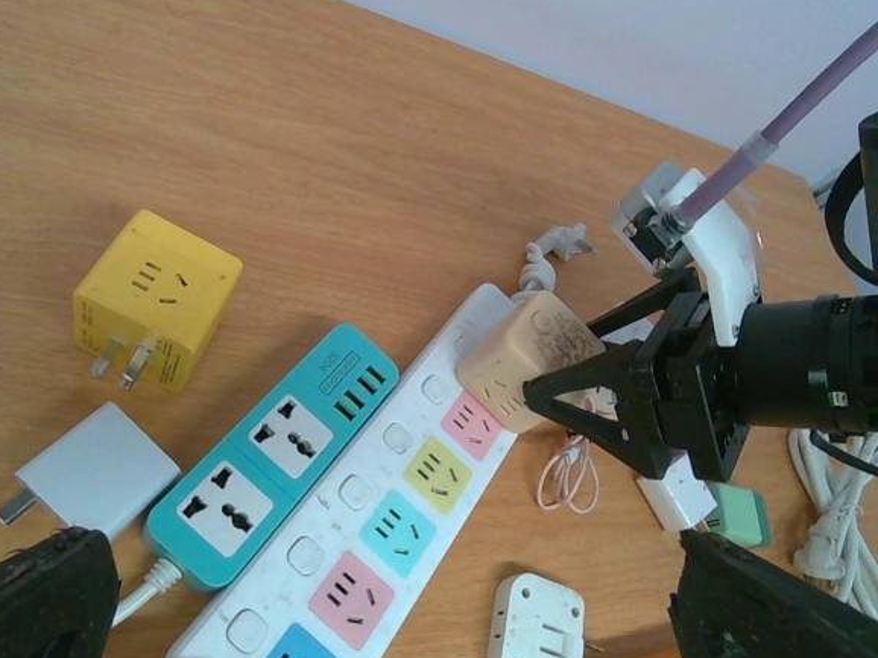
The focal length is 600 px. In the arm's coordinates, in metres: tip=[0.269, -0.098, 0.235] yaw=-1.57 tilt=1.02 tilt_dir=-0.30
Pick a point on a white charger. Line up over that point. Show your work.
White charger: pixel (99, 476)
Going straight down, the gripper lands at: (191, 630)
Offset right in the image: about -0.050 m
Offset up in the image: about 0.061 m
Image right, in the arm's axes = (cos(yaw), sin(yaw)) = (cos(-1.57), sin(-1.57)) = (0.001, -1.000)
Image up, in the arm's axes = (-sin(yaw), cos(yaw)) = (1.000, 0.001)
Move = offset right * image right + offset up * image up = -0.050 * (0.001, -1.000) + 0.061 * (1.000, 0.001) = (0.061, 0.050) m
Target = tip + move = (0.269, -0.098) + (0.061, 0.050) = (0.330, -0.048) m
Length of the move = sqrt(0.061^2 + 0.050^2) = 0.079 m
Lined up before moving (within 0.02 m)? 0.079 >= 0.02, so no
